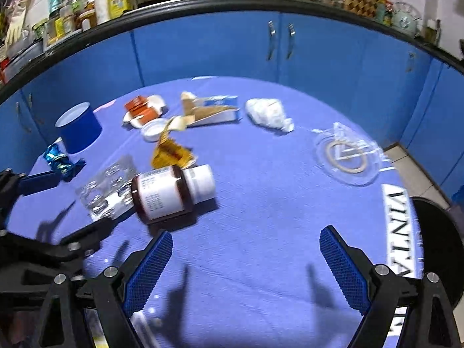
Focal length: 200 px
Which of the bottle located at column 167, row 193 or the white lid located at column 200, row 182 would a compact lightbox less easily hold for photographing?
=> the bottle
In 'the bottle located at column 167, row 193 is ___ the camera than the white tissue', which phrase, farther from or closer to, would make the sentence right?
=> closer to
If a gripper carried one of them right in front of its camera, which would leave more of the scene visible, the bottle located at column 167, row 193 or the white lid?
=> the white lid
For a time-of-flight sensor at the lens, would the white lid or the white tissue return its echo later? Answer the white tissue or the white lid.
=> the white tissue
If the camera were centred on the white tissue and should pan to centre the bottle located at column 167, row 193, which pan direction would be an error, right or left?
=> right
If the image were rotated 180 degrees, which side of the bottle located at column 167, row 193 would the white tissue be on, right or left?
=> left
